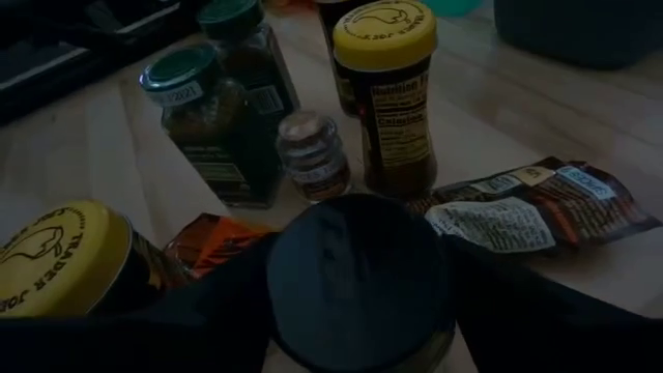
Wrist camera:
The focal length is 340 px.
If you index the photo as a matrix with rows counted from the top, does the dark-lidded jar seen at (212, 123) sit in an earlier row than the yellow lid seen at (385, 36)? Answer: no
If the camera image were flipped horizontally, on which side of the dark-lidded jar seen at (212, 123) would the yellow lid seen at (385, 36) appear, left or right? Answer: left
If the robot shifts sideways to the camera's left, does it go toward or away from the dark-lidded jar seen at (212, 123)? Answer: toward
